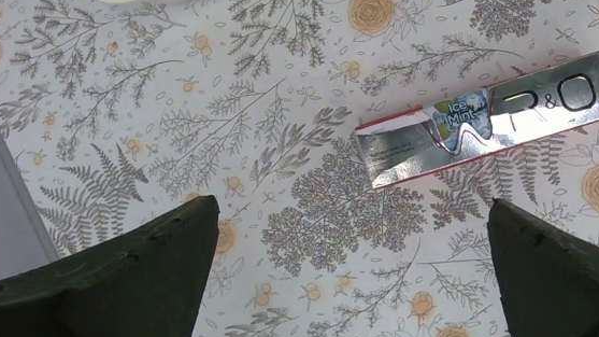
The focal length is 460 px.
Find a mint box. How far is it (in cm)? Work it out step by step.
Pixel: (489, 121)
Edges: (479, 88), (498, 150)
Size in pixels = √((498 − 479)² + (150 − 88)²) = 65 px
Real size ≈ 4.7 cm
Distance from the camera = focal length × real size / size in pixels = 460 × 4.7 / 65 = 33.3 cm
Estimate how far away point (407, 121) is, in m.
0.344
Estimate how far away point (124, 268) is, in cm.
8.9
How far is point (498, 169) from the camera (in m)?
0.372
